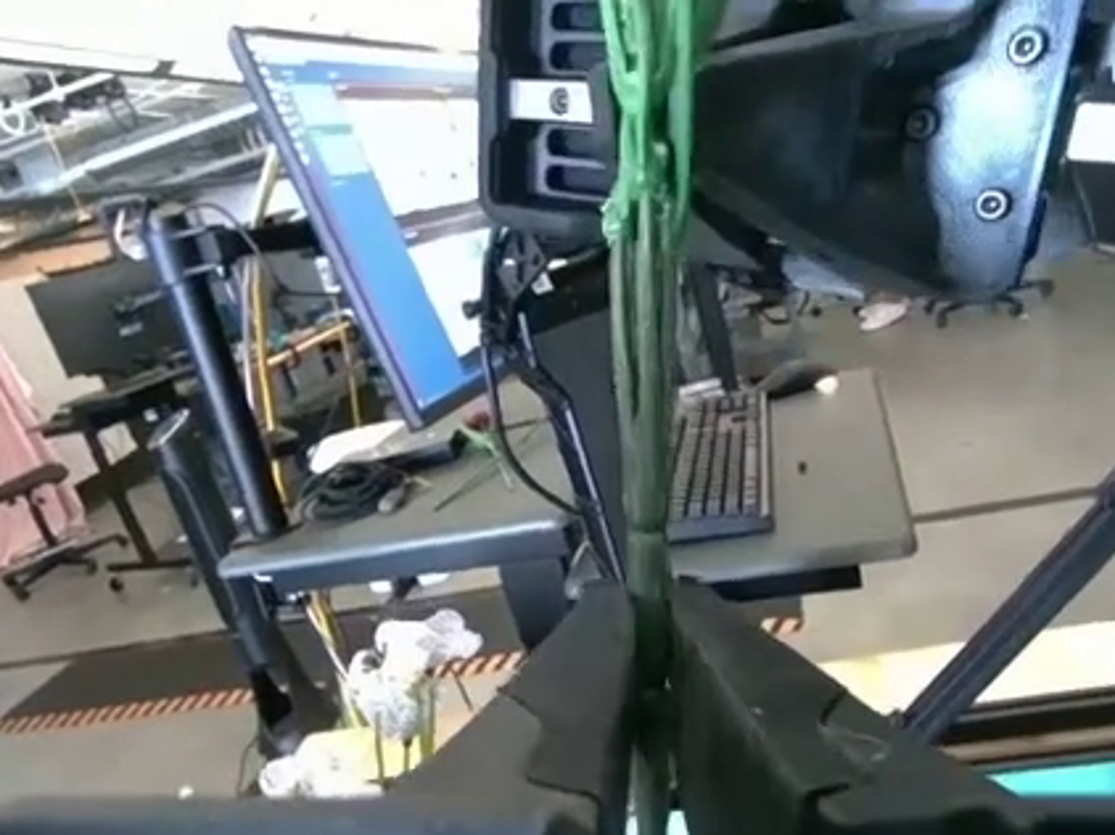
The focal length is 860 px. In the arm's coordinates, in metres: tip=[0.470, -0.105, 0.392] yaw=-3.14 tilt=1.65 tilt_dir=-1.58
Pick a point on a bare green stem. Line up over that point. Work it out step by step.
Bare green stem: at (643, 490)
Where the gripper would land: (649, 619)
Error right in the picture ≈ 0.003 m
Error up in the picture ≈ -0.006 m (measured in the arm's xy plane; from this camera angle, the point appears above the landing spot)
Picture right, in the arm's axes = (cos(yaw), sin(yaw)) = (cos(-3.14), sin(-3.14)) = (-1.000, -0.002)
Picture up, in the arm's axes = (-sin(yaw), cos(yaw)) = (0.002, -1.000)
Move = error right × picture right + error up × picture up = 0.003 × (-1.000, -0.002) + (-0.006) × (0.002, -1.000) = (-0.003, 0.006) m
Target = tip + move = (0.470, -0.105) + (-0.003, 0.006) = (0.467, -0.099) m
Length of the move = √((-0.003)² + 0.006²) = 0.007 m
Lined up before the move (within 0.02 m)? 0.007 < 0.02, so yes
